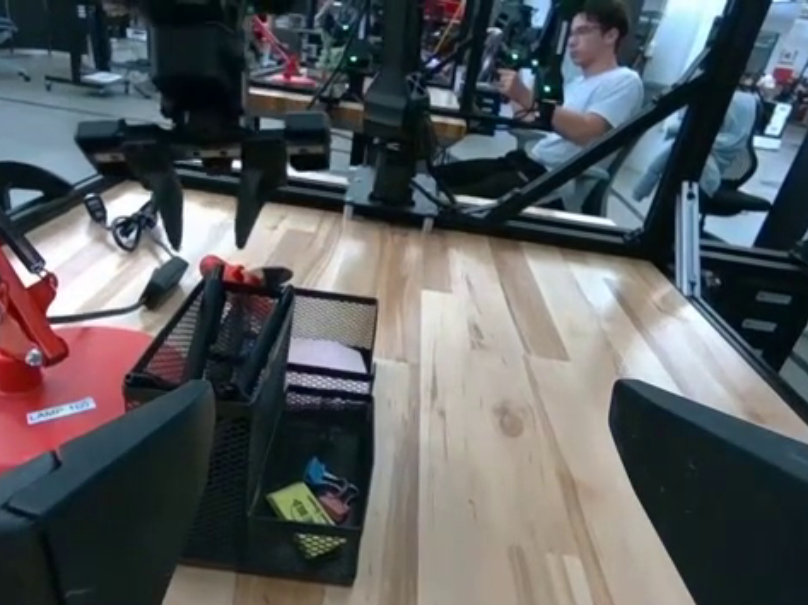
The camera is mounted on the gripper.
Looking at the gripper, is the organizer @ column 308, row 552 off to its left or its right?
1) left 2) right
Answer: 1
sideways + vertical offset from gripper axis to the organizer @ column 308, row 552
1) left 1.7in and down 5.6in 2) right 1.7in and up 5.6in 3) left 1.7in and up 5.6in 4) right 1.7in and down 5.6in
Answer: 1
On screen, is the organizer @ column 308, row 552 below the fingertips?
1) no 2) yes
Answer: 2
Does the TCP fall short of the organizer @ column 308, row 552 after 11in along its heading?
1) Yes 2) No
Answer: 2
